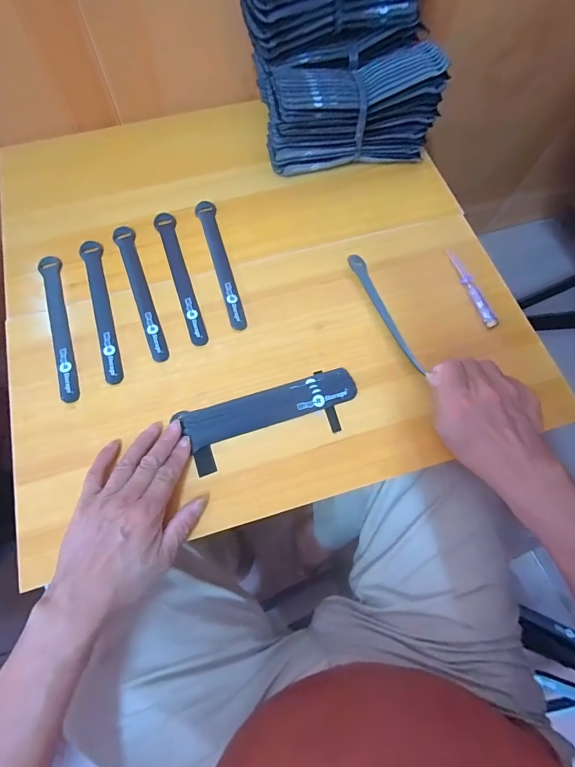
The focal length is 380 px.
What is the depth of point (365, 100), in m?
0.44
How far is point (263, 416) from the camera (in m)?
0.40
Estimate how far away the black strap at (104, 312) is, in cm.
45.8
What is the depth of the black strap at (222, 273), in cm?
48.2
